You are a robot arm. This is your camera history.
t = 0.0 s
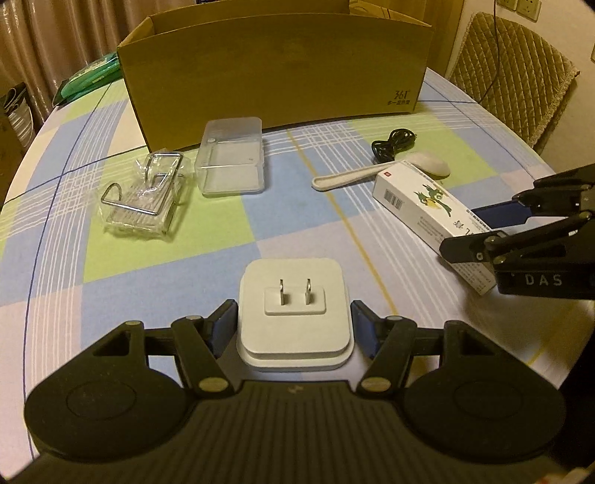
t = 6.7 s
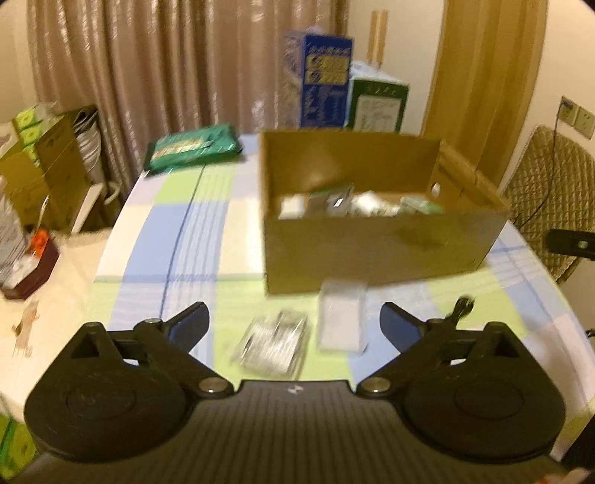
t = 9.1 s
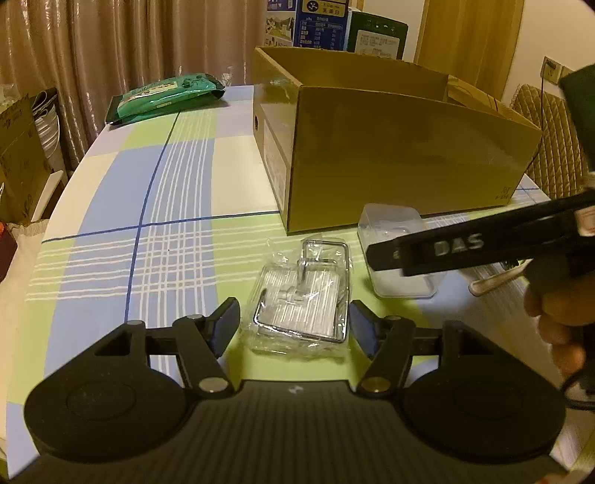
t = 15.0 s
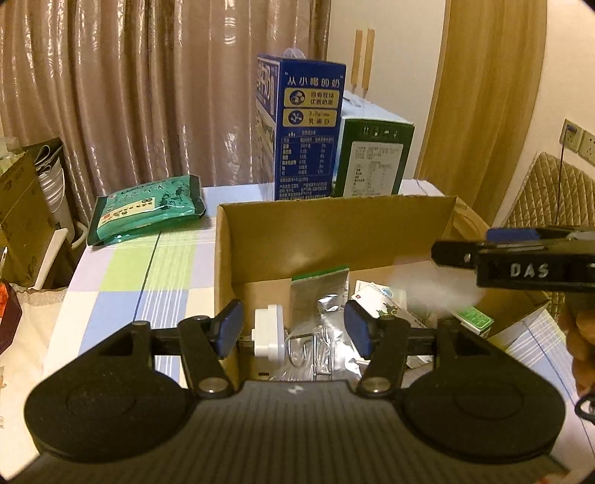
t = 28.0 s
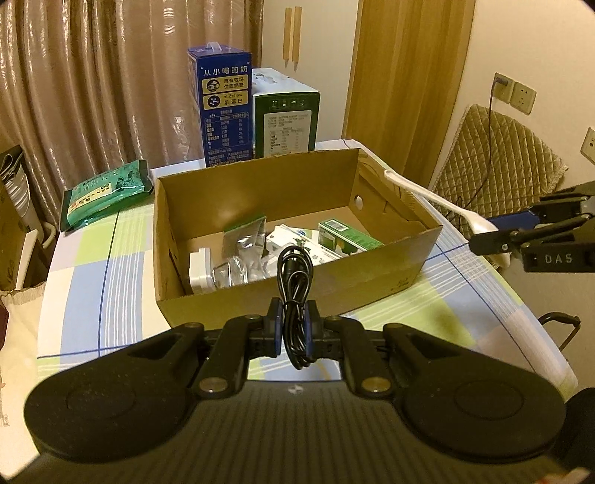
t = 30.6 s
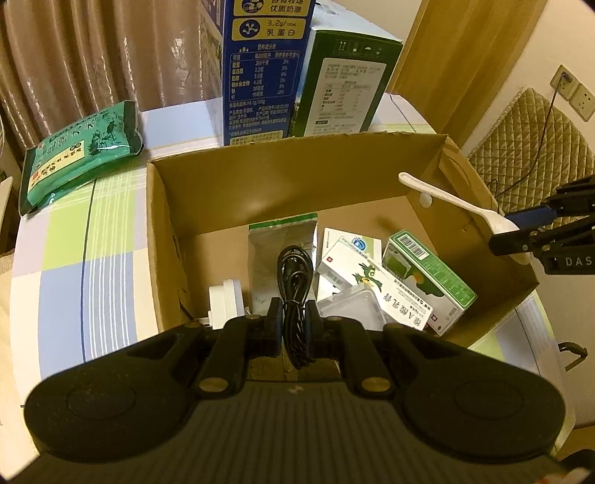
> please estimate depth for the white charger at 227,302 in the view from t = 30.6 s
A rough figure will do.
I'd estimate 0.22 m.
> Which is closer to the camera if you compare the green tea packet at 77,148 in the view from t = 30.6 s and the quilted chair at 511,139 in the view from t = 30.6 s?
The green tea packet.
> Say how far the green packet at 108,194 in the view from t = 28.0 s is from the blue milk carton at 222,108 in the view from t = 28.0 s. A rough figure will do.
I get 0.28 m.
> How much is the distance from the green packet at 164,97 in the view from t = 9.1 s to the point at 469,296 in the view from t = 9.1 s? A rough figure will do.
Around 0.52 m, point to point.
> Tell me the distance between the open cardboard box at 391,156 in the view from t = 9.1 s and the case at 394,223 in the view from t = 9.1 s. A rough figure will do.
Around 0.06 m.
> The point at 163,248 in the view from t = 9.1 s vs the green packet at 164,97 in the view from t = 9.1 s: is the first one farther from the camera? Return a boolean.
False
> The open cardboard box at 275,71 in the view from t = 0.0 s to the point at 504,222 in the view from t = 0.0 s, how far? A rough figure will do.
Around 0.24 m, point to point.
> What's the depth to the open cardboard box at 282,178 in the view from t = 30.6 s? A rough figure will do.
Roughly 0.27 m from the viewpoint.
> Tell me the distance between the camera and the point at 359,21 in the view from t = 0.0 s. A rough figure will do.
It's about 0.20 m away.
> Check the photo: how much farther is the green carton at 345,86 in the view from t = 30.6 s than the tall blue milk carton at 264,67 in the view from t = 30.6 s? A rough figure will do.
by 0.05 m
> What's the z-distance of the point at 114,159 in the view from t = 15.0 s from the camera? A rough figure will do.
It's about 1.16 m away.
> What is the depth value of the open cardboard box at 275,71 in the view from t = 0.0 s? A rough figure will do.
It's about 0.23 m away.
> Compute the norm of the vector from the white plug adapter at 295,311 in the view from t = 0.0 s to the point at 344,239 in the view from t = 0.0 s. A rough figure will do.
Close to 0.09 m.
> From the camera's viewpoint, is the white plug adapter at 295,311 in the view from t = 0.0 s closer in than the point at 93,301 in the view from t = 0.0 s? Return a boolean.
True
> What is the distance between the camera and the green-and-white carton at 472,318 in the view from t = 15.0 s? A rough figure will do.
0.25 m, roughly.
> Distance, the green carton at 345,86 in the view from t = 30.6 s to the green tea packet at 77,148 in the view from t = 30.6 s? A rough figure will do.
Just about 0.37 m.
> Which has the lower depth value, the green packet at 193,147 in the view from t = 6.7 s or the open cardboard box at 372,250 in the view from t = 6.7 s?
It's the open cardboard box.
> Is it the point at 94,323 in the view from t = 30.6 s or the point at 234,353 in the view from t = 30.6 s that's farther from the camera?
The point at 94,323 in the view from t = 30.6 s is deeper.
